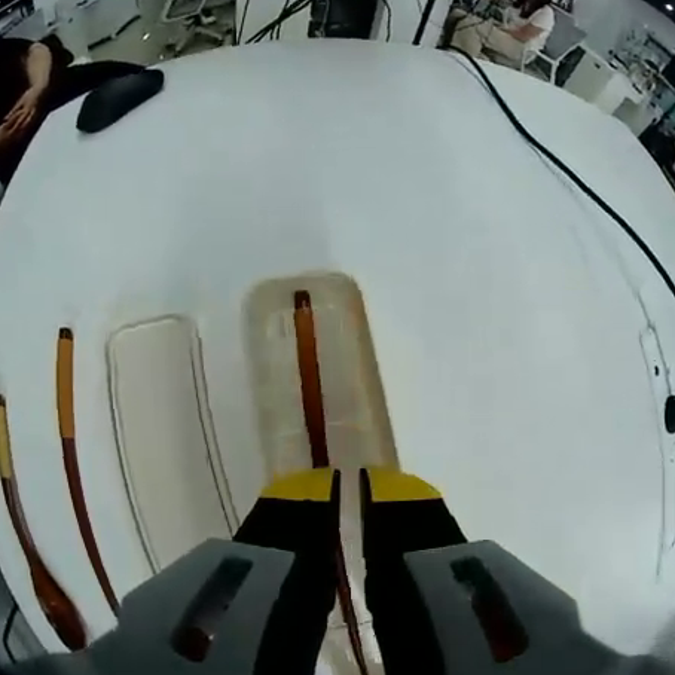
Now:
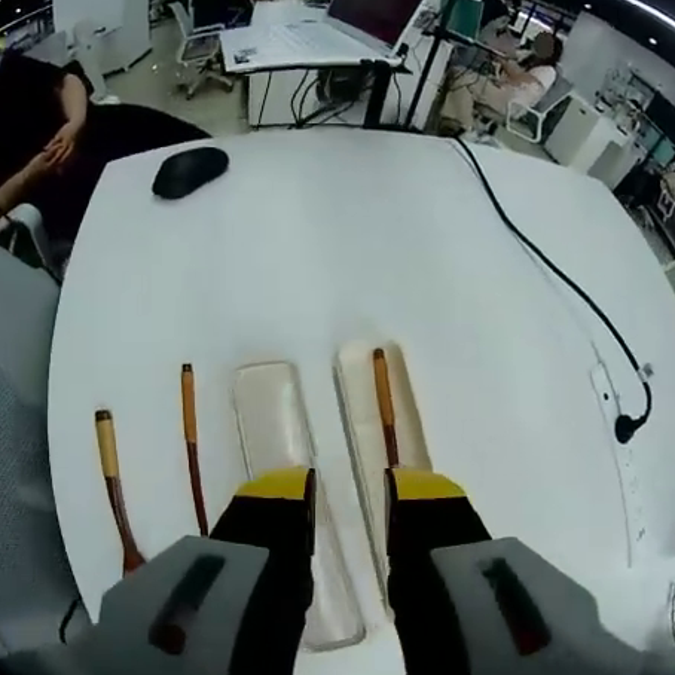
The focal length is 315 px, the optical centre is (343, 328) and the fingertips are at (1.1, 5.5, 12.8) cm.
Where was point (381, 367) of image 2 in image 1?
[305, 319]
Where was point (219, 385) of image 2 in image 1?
[99, 354]
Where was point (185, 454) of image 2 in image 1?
[61, 452]
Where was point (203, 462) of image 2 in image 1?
[81, 462]
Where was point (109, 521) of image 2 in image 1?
[13, 528]
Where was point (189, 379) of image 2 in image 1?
[67, 350]
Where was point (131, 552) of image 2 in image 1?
[36, 564]
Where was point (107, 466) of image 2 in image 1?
[2, 463]
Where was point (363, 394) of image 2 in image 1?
[277, 354]
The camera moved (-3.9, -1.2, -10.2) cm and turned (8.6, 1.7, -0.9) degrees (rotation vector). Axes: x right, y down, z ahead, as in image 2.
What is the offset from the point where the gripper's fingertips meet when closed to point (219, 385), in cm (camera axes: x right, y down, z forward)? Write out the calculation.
Same point in image 1: (99, 354)
Lens distortion: too large to triangulate
Estimated depth ≈ 22.5 cm
Right of the camera ≈ -9.5 cm
Down from the camera ≈ 4.4 cm
From the fingertips = (right, down, depth) − fingertips = (-9.5, 4.4, 22.5) − (1.1, 5.5, 12.8) = (-10.6, -1.1, 9.7) cm
Between the fingers? no
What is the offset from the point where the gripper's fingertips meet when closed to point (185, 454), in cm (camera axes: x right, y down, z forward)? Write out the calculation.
Same point in image 1: (61, 452)
Lens distortion: too large to triangulate
Estimated depth ≈ 19.7 cm
Right of the camera ≈ -11.6 cm
Down from the camera ≈ 9.3 cm
From the fingertips = (right, down, depth) − fingertips = (-11.6, 9.3, 19.7) − (1.1, 5.5, 12.8) = (-12.7, 3.8, 6.9) cm
Between the fingers? no
